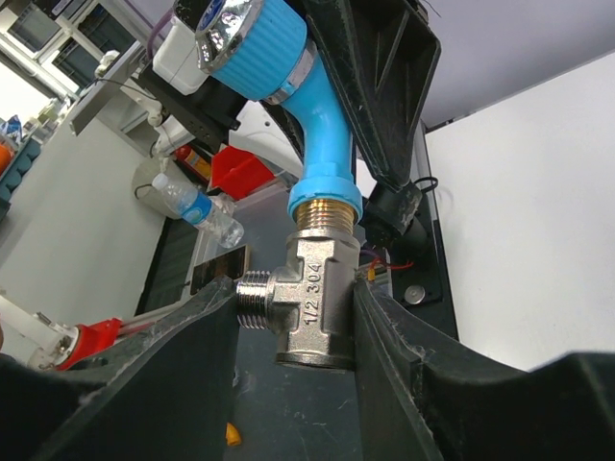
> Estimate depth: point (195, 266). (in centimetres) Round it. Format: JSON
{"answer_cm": 93}
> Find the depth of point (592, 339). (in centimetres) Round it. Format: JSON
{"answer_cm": 43}
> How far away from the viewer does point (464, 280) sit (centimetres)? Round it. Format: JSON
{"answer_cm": 56}
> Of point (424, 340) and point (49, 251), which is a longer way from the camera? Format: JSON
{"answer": "point (49, 251)"}
